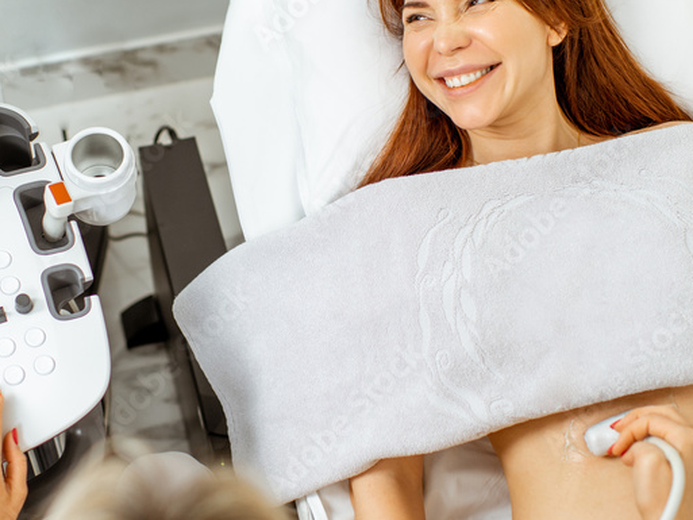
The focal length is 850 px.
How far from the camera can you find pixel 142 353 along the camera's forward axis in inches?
72.4

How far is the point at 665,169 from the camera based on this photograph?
1209 millimetres

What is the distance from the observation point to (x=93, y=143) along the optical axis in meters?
1.07

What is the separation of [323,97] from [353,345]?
1.31ft

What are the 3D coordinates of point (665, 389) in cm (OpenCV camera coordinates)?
(41, 17, 119)

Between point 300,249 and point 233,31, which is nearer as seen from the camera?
point 300,249

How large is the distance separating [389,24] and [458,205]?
0.34 m

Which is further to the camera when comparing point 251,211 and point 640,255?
point 251,211

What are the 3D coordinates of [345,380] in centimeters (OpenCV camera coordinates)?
(0, 16, 115)

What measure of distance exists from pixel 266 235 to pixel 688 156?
589 mm

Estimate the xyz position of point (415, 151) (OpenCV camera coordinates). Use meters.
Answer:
(0.11, -0.17, 1.33)

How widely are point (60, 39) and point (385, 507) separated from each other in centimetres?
128

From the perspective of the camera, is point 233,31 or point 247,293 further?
point 233,31

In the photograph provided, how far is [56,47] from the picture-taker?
1.86m

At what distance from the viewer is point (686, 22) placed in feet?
4.42

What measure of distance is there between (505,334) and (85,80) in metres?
1.27

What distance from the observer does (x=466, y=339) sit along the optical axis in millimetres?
1130

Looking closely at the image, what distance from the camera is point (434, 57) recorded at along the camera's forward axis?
1.22 m

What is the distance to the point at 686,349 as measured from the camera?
112 cm

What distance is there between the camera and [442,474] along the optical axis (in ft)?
4.18

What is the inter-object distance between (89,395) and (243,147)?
56 centimetres
